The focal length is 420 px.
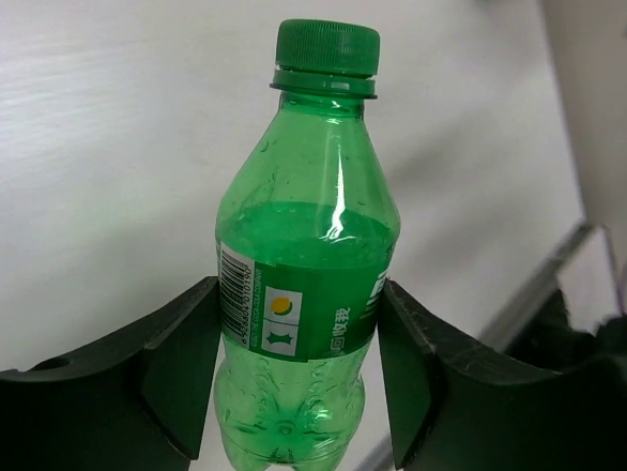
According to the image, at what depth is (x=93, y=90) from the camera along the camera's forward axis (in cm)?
25.2

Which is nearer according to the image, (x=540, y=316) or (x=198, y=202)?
(x=198, y=202)

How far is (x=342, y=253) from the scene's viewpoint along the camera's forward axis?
0.400 feet

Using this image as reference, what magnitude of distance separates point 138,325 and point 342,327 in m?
0.061

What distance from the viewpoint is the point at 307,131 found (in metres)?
0.123

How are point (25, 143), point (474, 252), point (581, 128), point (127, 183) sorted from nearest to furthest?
point (25, 143)
point (127, 183)
point (474, 252)
point (581, 128)

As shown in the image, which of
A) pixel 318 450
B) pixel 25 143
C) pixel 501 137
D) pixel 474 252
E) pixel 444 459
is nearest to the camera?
pixel 444 459

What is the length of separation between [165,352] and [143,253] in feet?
0.636

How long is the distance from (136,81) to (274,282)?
207 mm

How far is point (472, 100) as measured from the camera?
0.503 meters

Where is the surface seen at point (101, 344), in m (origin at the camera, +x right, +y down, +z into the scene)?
(-0.045, 0.023, 0.088)

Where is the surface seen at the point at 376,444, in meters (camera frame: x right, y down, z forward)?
(0.060, 0.199, 0.395)

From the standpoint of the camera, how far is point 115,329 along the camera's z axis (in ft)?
0.846

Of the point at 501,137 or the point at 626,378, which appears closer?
the point at 626,378

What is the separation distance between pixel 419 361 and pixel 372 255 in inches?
1.79

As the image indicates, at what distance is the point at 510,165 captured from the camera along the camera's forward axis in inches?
21.83

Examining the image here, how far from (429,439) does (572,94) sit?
0.719 metres

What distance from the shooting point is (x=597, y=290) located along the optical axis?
0.696 m

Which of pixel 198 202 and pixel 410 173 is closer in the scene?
pixel 198 202

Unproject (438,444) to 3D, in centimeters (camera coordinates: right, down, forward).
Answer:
(2.2, 3.8, 7.4)

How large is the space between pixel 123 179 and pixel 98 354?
20.6cm

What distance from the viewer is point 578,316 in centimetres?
64.9

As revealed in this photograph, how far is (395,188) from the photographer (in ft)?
1.365
